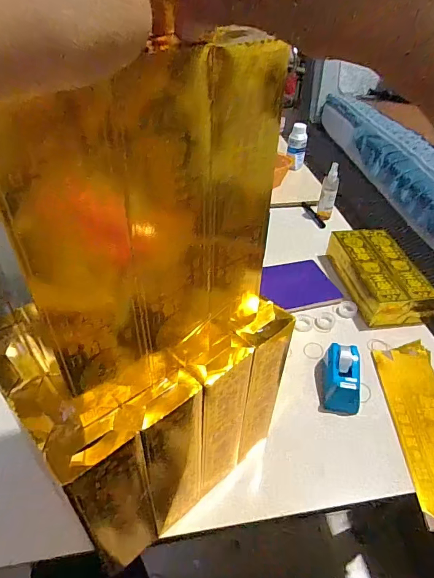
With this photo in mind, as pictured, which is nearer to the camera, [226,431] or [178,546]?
[226,431]

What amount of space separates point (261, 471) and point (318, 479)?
84 mm

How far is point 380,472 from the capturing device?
57.0 centimetres

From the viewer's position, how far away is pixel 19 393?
13.67 inches

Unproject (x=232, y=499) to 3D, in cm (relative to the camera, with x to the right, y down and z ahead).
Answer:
(2.1, 29.2, 53.9)

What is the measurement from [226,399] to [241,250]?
161 millimetres

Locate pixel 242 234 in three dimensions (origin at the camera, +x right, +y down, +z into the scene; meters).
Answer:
(0.023, -0.048, 0.347)

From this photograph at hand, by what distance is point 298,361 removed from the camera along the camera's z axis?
70.9 cm

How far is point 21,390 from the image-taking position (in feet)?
1.14

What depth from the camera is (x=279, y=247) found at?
0.99 metres

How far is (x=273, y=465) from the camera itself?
1.903 feet

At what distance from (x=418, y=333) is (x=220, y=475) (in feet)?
1.59

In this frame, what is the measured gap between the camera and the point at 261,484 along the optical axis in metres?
0.56

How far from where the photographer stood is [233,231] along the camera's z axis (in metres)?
0.34

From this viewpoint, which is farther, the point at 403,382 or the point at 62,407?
the point at 403,382

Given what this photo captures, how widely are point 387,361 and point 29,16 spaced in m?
0.73

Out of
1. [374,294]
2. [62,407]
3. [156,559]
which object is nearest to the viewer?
[62,407]

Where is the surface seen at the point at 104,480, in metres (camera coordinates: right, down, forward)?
(-0.092, 0.156, 0.320)

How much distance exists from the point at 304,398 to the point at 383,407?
0.13 m

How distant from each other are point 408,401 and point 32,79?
691mm

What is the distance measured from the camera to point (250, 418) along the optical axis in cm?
49.6

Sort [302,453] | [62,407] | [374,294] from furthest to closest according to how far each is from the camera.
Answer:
[374,294] > [302,453] > [62,407]

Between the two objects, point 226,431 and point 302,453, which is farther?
point 302,453
